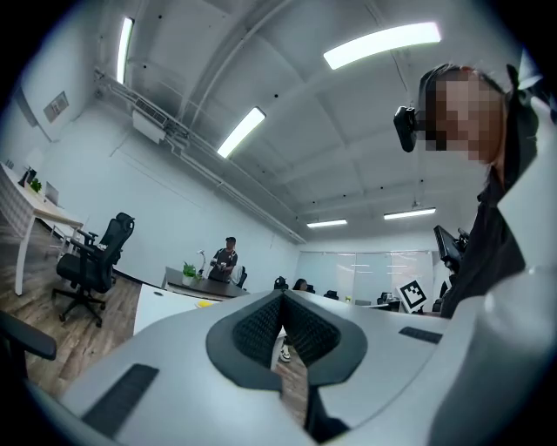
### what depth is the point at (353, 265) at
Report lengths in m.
Looks like 3.526m.

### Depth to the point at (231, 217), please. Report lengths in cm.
About 360.5cm from the camera.

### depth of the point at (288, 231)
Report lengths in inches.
Around 174.5in.

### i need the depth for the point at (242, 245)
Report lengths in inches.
Depth: 147.9in.

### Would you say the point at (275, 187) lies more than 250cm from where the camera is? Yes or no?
Yes.

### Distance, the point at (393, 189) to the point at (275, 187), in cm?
Estimated: 346.0cm.

